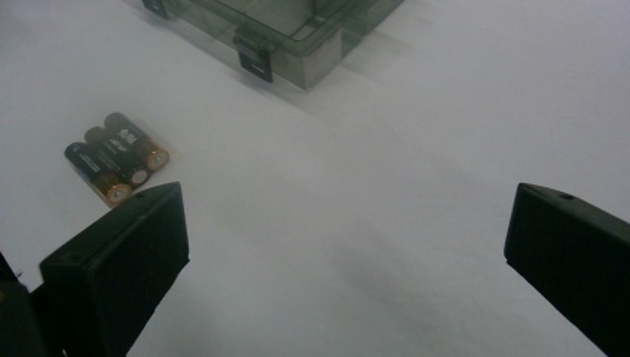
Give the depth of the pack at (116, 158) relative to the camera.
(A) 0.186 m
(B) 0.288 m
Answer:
A
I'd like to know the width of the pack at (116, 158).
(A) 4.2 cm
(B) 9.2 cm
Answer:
A
